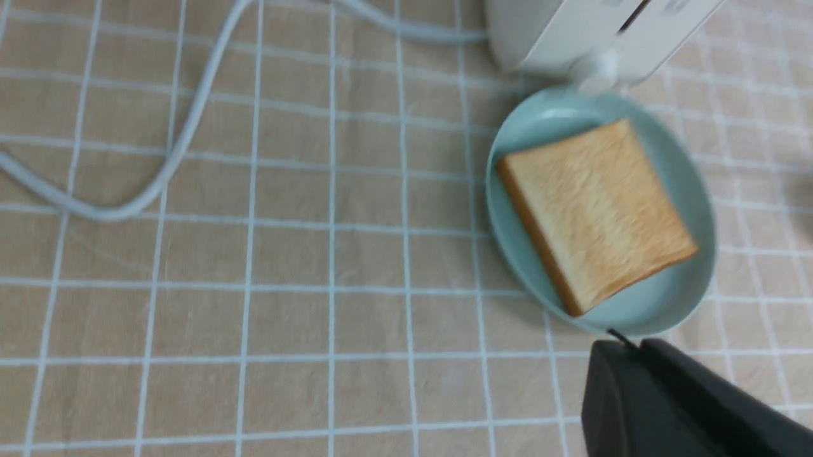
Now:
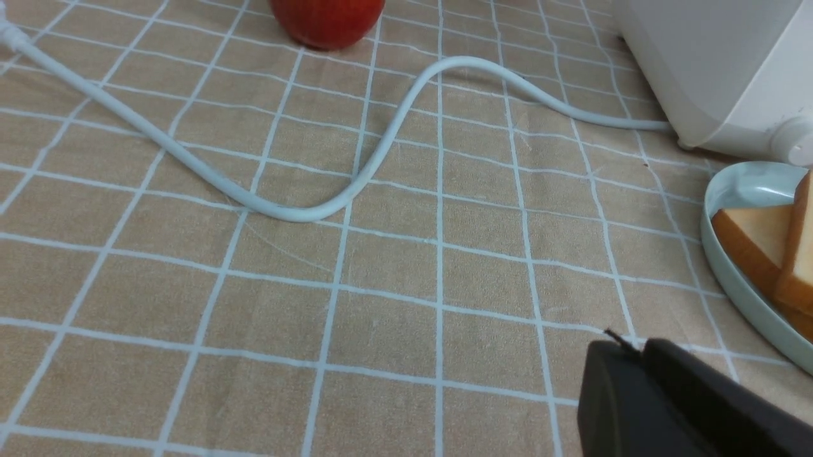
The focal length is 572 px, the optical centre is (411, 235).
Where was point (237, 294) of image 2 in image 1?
[69, 305]
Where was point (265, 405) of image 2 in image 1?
[103, 401]
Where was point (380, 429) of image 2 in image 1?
[194, 403]
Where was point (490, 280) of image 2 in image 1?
[294, 252]
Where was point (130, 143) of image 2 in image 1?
out of view
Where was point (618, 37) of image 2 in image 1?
out of view
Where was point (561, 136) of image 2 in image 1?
[382, 67]
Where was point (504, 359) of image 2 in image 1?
[298, 326]
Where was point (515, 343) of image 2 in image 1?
[308, 310]
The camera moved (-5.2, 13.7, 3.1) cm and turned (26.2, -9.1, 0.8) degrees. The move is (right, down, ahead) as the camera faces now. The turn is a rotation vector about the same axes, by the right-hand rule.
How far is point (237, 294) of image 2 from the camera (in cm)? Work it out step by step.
In image 1: (69, 305)
Lens distortion: small
With the camera's turn undone = (69, 305) rotated by (-26.2, 9.1, -0.8) degrees = (139, 594)
Disparity in y = 594 - 294 = 300 px
Pixels from centre = 594 - 235 = 359 px
Depth = (focal length · move down - pixels from centre · move ahead) / disparity = (572 · 13.7 - 359 · 3.1) / 300 = (7836.4 - 1112.9) / 300 = 6723.5 / 300 = 22.4 cm
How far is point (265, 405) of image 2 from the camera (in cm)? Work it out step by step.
In image 1: (103, 401)
Lens distortion: small
With the camera's turn undone = (103, 401) rotated by (-26.2, 9.1, -0.8) degrees = (150, 730)
Disparity in y = 730 - 405 = 325 px
Pixels from centre = 730 - 235 = 495 px
Depth = (focal length · move down - pixels from centre · move ahead) / disparity = (572 · 13.7 - 495 · 3.1) / 325 = (7836.4 - 1534.5) / 325 = 6301.9 / 325 = 19.4 cm
